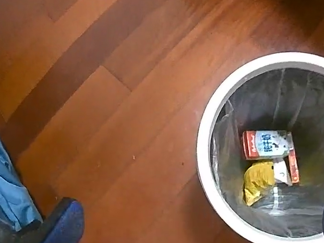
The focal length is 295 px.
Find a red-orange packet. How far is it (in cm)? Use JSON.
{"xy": [291, 167], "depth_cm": 53.3}
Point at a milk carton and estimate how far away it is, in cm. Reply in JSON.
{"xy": [266, 144], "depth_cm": 51.7}
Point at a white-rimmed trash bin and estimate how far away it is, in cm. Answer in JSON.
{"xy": [295, 63], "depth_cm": 36.9}
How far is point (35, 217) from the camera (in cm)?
51.3
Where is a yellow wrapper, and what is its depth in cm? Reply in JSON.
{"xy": [257, 180], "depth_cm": 51.5}
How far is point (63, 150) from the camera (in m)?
0.647
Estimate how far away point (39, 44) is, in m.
0.753
